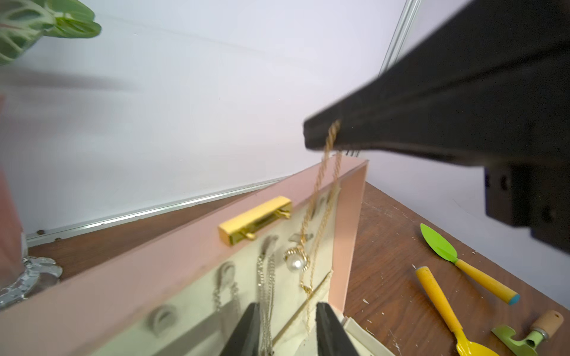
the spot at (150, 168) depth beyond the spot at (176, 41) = 6.8 cm
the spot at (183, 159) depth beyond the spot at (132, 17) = 13.8 cm
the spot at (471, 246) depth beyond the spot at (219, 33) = 22.4 cm
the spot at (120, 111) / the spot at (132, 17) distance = 11.9 cm
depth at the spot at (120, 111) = 30.2 cm
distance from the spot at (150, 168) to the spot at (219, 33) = 25.3 cm
